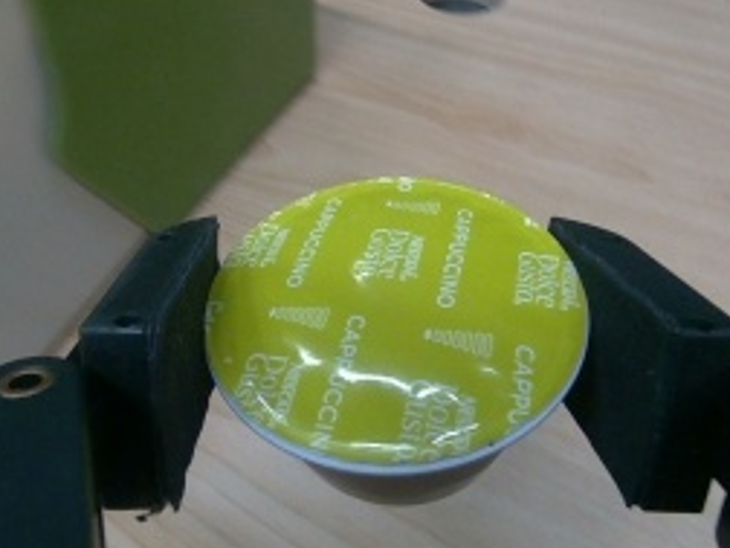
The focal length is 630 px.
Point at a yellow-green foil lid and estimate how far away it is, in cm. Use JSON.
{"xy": [398, 305], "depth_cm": 7.6}
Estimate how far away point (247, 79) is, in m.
0.25
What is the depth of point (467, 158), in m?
0.27
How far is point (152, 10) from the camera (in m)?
0.18
